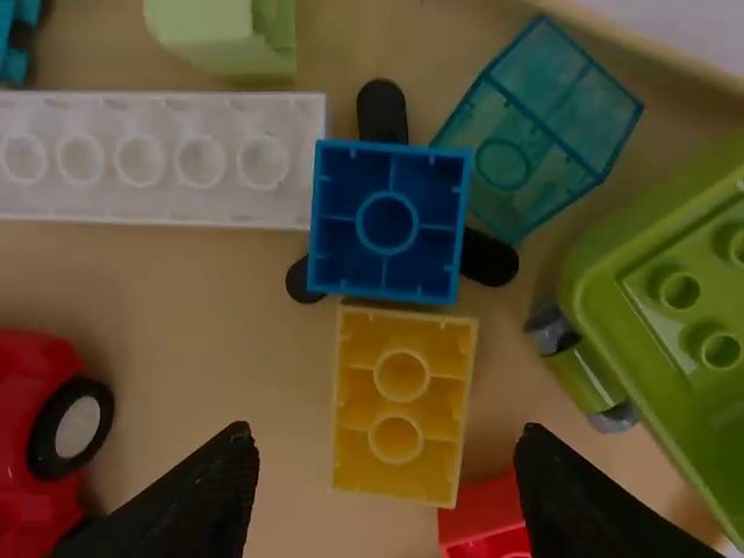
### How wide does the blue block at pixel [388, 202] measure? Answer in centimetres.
Approximately 3.2 centimetres.

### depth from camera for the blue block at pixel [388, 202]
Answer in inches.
Roughly 3.8 inches from the viewpoint.

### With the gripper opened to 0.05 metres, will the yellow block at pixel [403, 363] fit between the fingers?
Yep.

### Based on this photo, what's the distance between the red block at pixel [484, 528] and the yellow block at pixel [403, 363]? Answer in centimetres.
Just about 4.8 centimetres.

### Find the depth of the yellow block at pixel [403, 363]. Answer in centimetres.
I'd say 11.2 centimetres.

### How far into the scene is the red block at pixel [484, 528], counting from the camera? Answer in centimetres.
11.5 centimetres, roughly.

